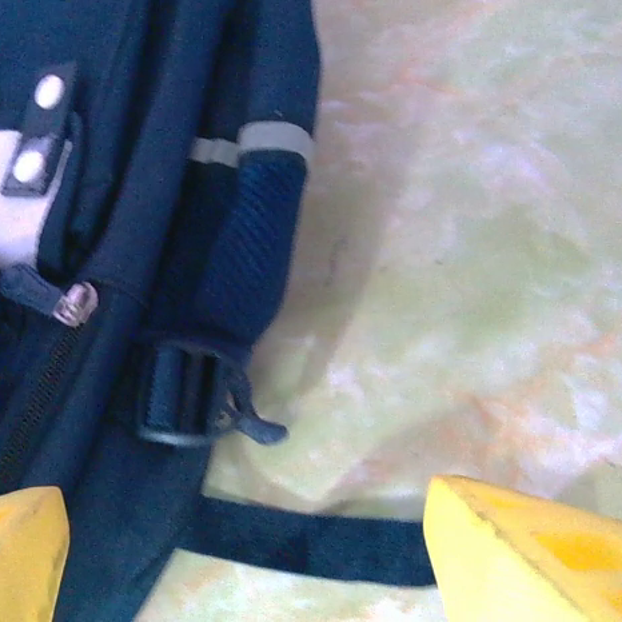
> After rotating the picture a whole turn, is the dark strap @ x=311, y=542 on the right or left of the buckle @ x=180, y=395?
Right.
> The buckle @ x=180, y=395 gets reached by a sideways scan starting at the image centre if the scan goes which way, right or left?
Left.
